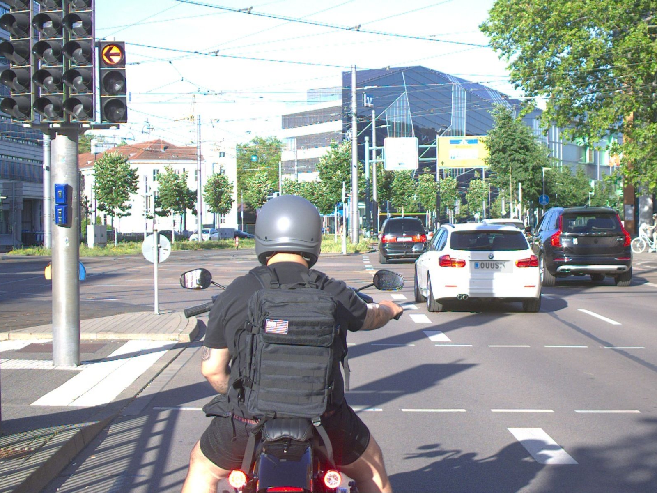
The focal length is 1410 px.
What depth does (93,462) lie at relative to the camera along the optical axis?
881 cm

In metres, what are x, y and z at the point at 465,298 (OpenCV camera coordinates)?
(2.09, 0.80, 21.54)

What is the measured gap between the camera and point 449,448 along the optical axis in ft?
31.2

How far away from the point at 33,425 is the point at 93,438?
0.76 meters

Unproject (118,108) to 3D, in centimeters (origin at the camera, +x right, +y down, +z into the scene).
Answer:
(-206, -134, 1378)

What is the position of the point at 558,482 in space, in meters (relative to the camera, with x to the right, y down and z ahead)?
(1.37, 1.40, 8.39)

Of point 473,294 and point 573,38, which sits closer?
point 473,294

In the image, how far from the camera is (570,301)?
25806 mm

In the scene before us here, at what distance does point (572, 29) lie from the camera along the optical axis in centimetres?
6419

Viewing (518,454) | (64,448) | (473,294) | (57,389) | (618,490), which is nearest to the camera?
(618,490)

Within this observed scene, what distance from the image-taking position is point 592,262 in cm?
2975

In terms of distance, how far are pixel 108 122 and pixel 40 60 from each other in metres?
0.89

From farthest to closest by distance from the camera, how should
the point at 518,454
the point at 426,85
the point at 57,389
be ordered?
the point at 426,85
the point at 57,389
the point at 518,454

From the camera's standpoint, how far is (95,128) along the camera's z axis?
13.7 m

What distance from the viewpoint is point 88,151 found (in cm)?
1414

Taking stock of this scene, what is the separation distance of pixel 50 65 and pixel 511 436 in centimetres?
650

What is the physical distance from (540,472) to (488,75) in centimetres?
3033

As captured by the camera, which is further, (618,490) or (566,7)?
(566,7)

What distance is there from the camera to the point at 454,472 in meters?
8.63

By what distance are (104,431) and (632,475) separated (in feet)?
11.8

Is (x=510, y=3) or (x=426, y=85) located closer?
(x=426, y=85)

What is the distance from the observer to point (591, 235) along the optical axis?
2962cm

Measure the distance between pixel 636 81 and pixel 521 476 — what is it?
186 feet
